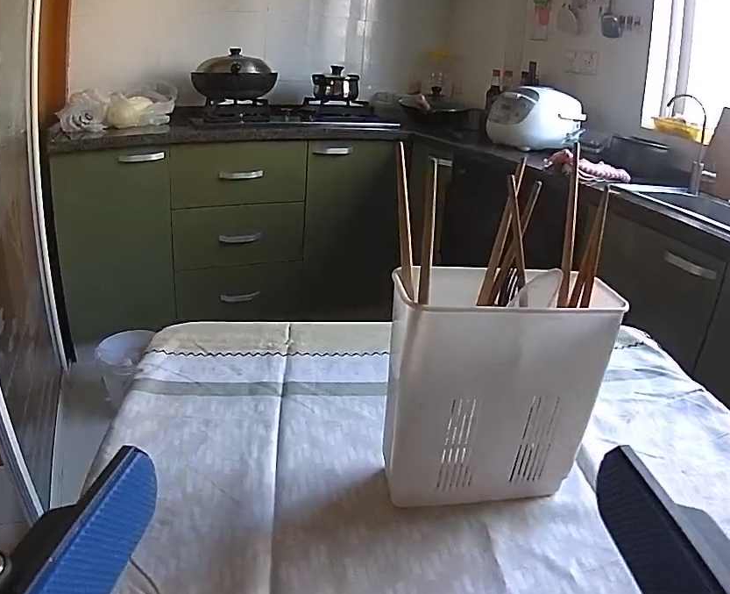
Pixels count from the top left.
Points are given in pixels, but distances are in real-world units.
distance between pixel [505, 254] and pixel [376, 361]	23.2cm
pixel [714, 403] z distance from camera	48.3cm
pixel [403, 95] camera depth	224.5cm
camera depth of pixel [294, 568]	30.1cm
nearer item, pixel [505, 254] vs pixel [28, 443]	pixel [505, 254]
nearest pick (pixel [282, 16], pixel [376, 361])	pixel [376, 361]
